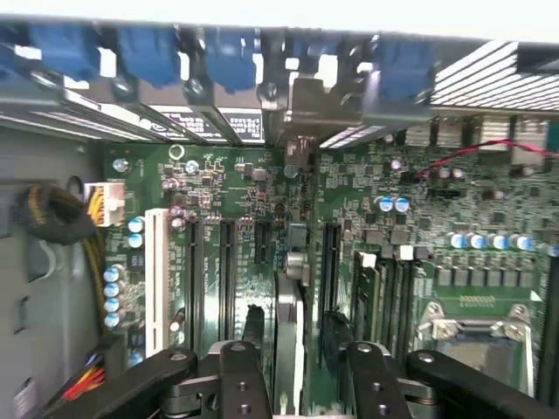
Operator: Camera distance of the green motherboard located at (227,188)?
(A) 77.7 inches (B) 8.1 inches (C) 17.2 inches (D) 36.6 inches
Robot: (B) 8.1 inches
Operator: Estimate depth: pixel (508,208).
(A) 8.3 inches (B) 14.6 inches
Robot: (A) 8.3 inches
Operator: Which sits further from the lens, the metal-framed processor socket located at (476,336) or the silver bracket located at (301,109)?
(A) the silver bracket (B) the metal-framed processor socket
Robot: (B) the metal-framed processor socket
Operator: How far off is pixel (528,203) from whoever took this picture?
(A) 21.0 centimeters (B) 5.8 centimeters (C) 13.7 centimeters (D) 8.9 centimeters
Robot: (A) 21.0 centimeters
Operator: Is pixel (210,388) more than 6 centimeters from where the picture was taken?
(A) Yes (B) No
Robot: (A) Yes
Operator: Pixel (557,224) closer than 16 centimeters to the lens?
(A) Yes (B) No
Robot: (B) No
